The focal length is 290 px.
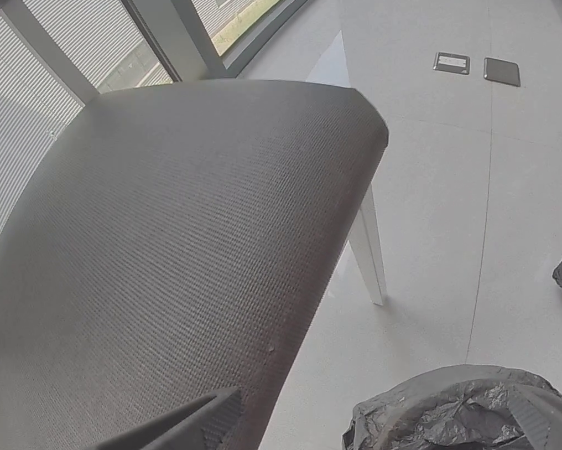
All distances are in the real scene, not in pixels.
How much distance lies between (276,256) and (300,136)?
0.222 feet

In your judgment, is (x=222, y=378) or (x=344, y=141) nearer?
(x=222, y=378)

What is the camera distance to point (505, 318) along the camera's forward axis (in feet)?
1.327

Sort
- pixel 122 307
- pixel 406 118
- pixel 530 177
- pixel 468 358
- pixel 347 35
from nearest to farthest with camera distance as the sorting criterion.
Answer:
1. pixel 122 307
2. pixel 468 358
3. pixel 530 177
4. pixel 406 118
5. pixel 347 35

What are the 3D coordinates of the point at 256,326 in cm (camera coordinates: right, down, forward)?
(-1.1, 4.1, 11.5)

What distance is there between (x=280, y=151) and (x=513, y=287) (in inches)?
21.30

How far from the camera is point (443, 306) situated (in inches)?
18.24

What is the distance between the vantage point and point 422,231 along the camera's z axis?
0.549 metres

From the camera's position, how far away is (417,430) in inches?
8.24

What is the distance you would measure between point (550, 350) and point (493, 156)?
18.64 inches

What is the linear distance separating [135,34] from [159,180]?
878 mm

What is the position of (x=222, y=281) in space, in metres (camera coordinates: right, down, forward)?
(-0.026, 0.024, 0.128)

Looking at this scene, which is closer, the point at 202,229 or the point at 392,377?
the point at 202,229

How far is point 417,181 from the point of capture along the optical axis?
0.607m

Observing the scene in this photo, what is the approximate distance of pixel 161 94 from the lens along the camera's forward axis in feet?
0.777

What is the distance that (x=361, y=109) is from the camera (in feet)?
0.506

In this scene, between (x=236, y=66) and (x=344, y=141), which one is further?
(x=236, y=66)

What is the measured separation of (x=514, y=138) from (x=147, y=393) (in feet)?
2.800

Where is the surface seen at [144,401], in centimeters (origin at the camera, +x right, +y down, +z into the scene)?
(-6.6, 7.5, 11.5)

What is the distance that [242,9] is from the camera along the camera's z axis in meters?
1.069

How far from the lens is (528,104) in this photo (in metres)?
0.601

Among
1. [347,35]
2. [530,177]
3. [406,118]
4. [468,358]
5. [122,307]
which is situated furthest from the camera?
[347,35]

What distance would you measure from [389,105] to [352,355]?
66.9cm
